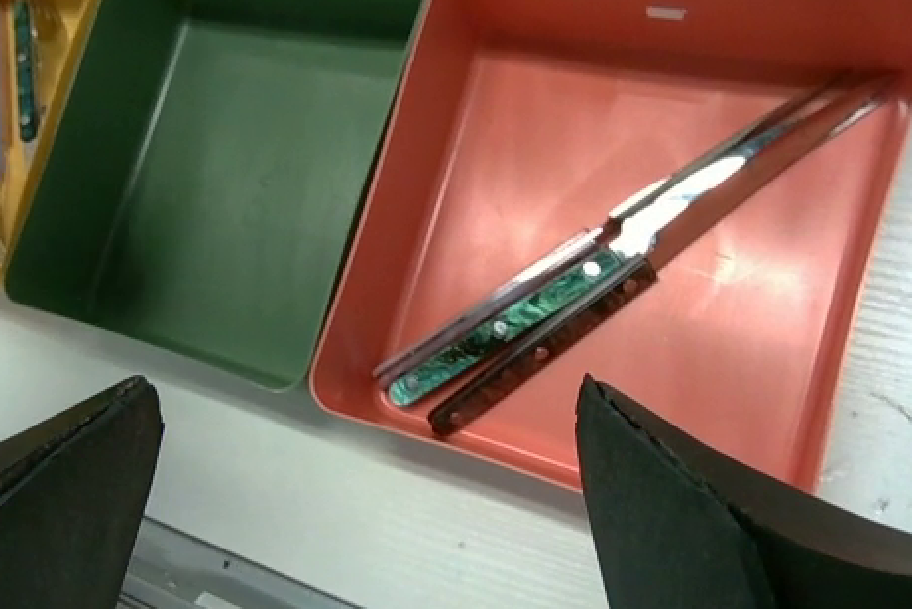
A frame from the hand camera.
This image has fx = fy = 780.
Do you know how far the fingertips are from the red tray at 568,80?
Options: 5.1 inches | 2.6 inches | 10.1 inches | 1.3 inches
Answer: 10.1 inches
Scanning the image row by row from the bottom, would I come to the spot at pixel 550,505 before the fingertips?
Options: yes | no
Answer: yes
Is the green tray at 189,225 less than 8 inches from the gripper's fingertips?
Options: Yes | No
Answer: No
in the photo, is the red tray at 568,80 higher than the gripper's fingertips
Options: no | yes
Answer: yes
